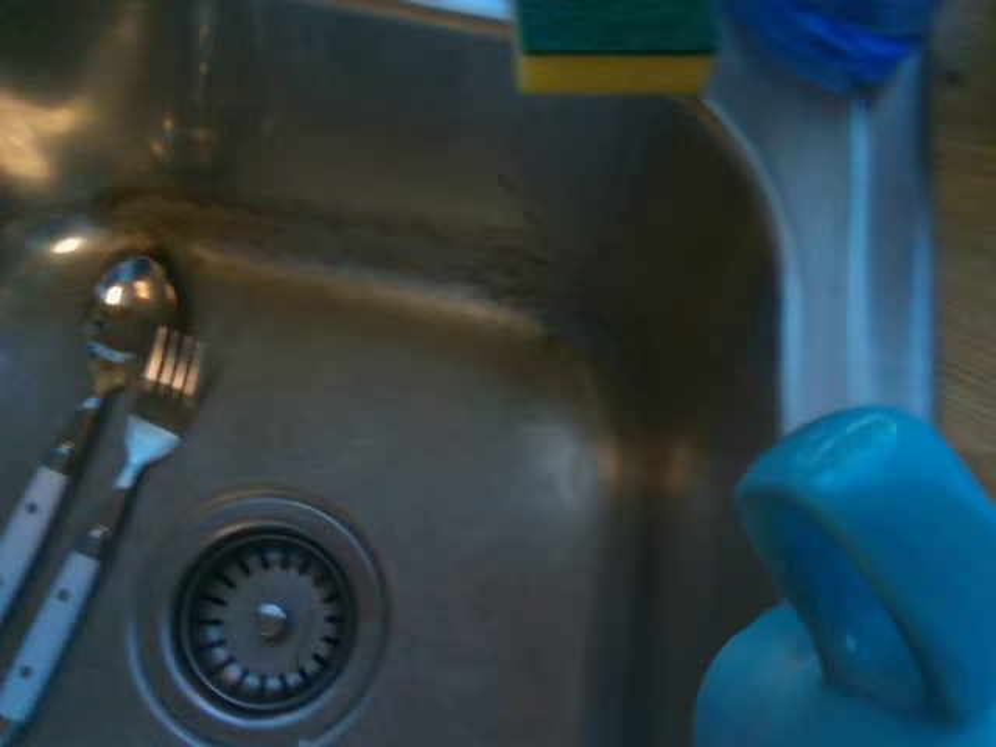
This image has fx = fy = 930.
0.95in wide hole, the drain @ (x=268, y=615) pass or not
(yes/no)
no
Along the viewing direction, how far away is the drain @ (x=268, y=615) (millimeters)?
Maybe 308mm.
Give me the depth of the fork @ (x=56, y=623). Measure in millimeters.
305mm, roughly.
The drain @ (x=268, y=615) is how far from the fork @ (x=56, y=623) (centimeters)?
6.7cm
